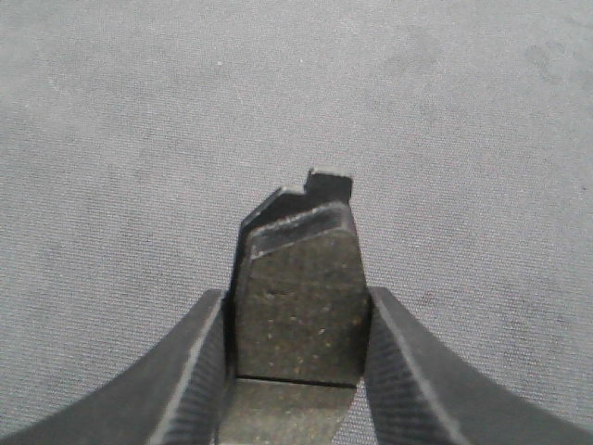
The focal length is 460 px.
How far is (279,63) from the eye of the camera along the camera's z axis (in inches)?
15.57

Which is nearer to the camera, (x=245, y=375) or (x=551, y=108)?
(x=245, y=375)

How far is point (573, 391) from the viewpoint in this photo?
27.2 cm

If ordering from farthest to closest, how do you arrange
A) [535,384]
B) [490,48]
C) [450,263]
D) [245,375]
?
[490,48], [450,263], [535,384], [245,375]

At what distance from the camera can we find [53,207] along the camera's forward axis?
33.1cm

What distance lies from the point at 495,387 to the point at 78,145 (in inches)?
13.99

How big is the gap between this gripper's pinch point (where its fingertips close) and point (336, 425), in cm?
3.5

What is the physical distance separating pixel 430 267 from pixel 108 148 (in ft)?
0.831

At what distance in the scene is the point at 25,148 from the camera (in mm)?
355

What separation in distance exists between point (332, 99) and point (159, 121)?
14.0 cm

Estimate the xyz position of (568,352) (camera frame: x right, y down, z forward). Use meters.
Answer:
(0.165, 0.088, 0.282)

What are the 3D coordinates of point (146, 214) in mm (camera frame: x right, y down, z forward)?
(-107, 5, 328)

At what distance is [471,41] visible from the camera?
1.332 ft

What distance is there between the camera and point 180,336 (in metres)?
0.092

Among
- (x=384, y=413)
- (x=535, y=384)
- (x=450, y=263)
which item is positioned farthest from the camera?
(x=450, y=263)

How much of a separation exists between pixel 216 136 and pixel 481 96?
216 millimetres

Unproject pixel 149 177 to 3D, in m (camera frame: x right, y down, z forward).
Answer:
(-0.110, -0.023, 0.342)

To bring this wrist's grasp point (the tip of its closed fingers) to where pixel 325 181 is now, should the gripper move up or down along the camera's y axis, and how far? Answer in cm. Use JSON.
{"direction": "up", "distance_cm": 3.6}

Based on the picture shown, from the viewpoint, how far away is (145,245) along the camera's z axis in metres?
0.317

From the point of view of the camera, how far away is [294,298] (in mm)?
112

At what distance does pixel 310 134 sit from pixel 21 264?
0.223m

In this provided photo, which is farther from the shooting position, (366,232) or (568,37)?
(568,37)

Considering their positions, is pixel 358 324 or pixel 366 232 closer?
pixel 358 324

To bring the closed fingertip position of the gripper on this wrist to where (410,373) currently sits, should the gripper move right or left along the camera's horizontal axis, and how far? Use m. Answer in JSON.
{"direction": "right", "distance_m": 0.020}

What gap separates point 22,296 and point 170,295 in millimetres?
96

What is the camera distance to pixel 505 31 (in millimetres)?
411

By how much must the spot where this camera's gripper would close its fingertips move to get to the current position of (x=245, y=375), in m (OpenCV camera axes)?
(-0.014, 0.015, 0.002)
